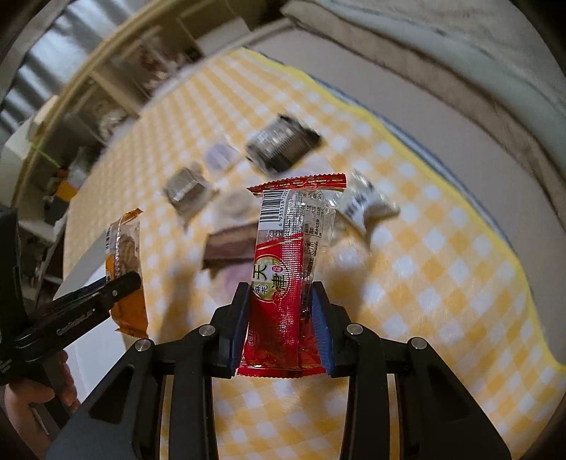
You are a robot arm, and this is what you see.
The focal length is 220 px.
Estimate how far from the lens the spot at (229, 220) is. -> That's 27.1 centimeters.
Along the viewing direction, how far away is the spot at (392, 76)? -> 29.1 centimeters from the camera.
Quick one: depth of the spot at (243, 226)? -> About 25.2 centimeters from the camera.
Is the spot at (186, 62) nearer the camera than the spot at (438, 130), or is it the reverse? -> The spot at (438, 130) sits closer.
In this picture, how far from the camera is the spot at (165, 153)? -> Roughly 38.0 centimeters from the viewpoint.
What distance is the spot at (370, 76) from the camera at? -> Approximately 30.4 centimeters.
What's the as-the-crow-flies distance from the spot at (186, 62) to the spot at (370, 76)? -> roughly 58.8 centimeters
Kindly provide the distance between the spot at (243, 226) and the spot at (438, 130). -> That's roughly 30.8 centimeters.
